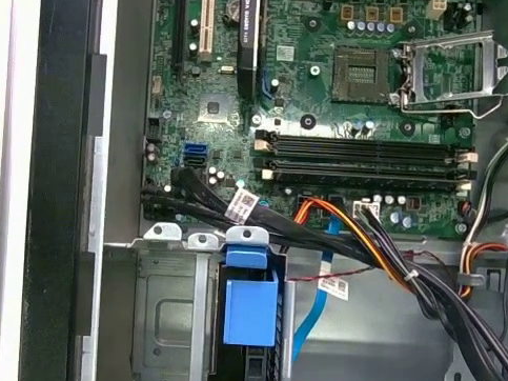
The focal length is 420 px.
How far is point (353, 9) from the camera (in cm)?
31.3
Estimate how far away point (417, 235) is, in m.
0.316
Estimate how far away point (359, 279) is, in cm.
32.9
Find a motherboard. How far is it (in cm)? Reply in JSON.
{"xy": [277, 85], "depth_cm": 30.2}
